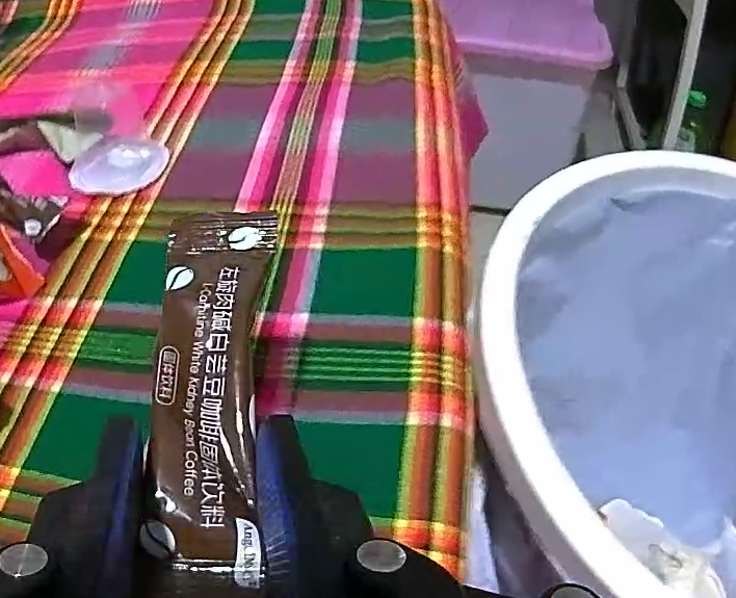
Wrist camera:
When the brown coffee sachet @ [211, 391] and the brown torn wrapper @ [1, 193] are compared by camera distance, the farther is the brown torn wrapper.
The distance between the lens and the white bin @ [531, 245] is 25.0 cm.
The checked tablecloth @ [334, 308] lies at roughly 22.3 cm from the camera.
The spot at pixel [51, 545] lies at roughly 7.6 cm from the camera.
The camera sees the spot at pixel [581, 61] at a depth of 81.7 cm.
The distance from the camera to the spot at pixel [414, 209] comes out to 26.2 cm.
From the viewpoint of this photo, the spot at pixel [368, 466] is 18.1 cm away.
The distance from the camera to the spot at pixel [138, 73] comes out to 35.3 cm.
